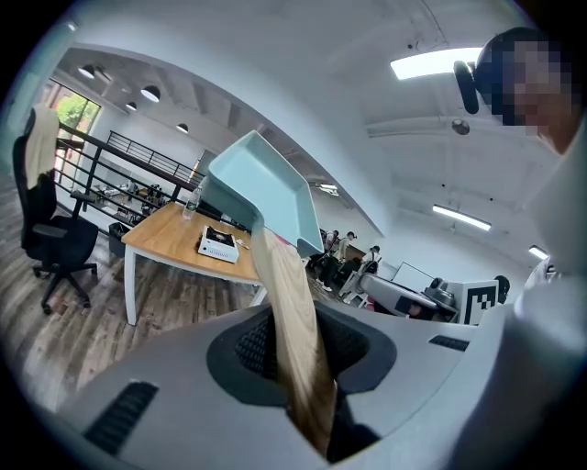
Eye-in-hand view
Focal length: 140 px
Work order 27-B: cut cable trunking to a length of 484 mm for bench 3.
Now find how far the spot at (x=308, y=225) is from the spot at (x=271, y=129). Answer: Approximately 1.99 meters.
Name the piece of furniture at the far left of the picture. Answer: It is a black office chair on wheels.
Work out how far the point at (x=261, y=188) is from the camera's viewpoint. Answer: Approximately 0.21 meters.
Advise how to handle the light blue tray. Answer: Grip it firmly by its rim and keep it level so that nothing put in it slides out.
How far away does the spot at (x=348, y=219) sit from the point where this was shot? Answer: Approximately 5.01 meters.
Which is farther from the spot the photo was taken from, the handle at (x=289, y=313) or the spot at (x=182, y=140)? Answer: The spot at (x=182, y=140).
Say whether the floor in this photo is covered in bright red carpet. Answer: No, the floor has a grey-brown wood-plank look.
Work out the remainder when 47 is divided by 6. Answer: The remainder is 5, since 6 times 7 is 42.
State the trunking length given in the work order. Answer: 484 mm
